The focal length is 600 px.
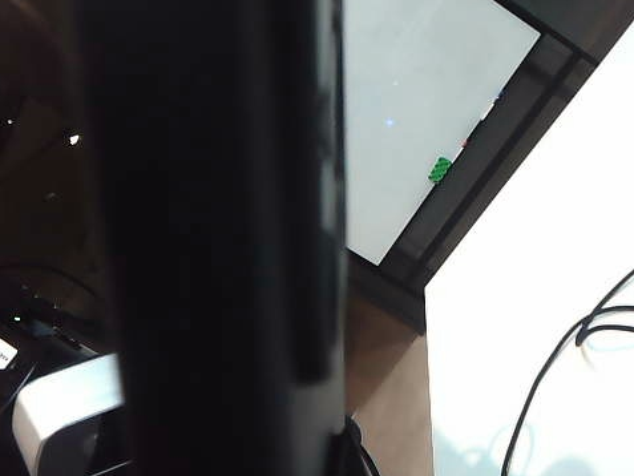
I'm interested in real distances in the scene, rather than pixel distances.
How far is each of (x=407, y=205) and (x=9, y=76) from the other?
1898mm

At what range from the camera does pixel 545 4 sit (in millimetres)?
2500

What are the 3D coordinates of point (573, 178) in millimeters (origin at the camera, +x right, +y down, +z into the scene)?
(250, -58, 571)

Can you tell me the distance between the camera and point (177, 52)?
55 mm

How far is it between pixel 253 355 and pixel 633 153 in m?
0.514

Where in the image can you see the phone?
[214, 237]

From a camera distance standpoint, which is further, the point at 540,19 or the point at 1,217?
the point at 1,217

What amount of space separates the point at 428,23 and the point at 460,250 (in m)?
1.740

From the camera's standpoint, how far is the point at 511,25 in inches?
89.21

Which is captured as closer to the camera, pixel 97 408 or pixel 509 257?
pixel 97 408

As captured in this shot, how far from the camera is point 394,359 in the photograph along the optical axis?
2541 millimetres

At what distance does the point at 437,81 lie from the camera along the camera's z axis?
7.586ft

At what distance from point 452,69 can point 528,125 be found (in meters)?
0.391

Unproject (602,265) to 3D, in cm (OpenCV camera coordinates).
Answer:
(21.4, 2.1, 44.0)

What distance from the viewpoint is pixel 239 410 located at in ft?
0.218

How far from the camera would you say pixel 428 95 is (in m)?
2.323

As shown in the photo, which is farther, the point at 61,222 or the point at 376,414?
the point at 61,222

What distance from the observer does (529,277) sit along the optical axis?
0.539 metres
